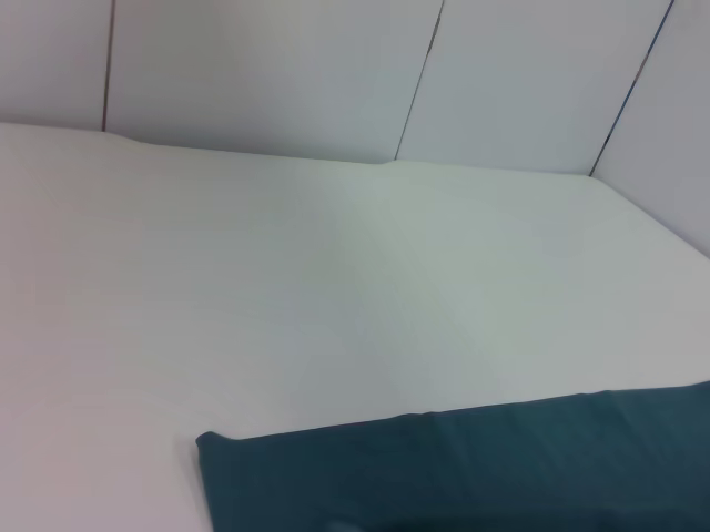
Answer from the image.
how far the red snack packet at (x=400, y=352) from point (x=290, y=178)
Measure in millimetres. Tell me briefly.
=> This photo doesn't show any red snack packet.
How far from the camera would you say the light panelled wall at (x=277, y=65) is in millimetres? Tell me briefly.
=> Looking through the camera, the light panelled wall at (x=277, y=65) is about 821 mm away.
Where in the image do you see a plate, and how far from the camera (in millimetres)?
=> I can't tell, because I don't see any plate.
